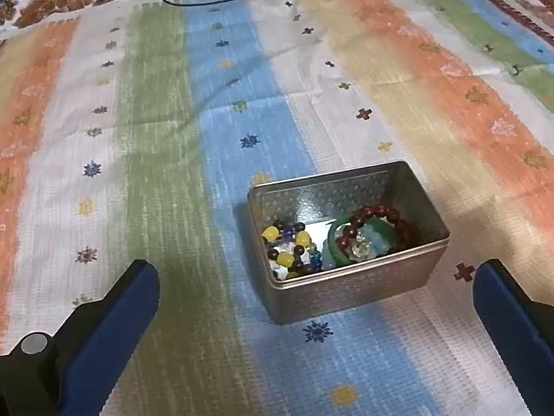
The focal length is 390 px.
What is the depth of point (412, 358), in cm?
26.2
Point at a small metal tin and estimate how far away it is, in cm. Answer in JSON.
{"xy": [328, 197], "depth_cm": 34.1}
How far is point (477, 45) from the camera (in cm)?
65.3
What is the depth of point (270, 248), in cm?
32.8
